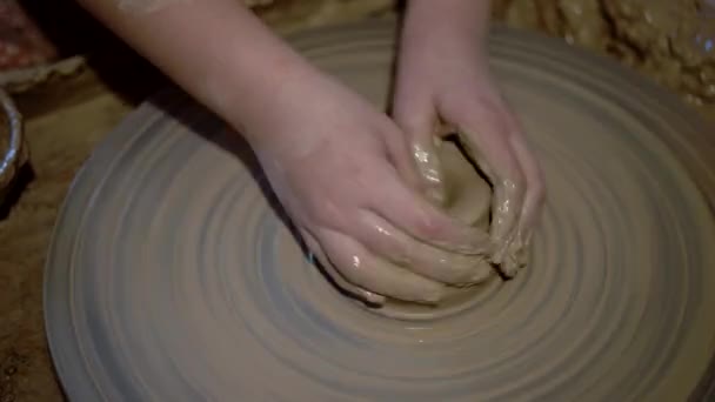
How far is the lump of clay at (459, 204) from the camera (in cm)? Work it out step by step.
Edge pixels: (455, 143), (381, 314)
Physical size ≈ 9.2 cm
Apparent size = √((455 − 381)² + (314 − 143)²) = 186 px
Focal length ≈ 1040 px
Distance from the camera = focal length × physical size ÷ apparent size = 1040 × 9.2 ÷ 186 = 51.4 cm
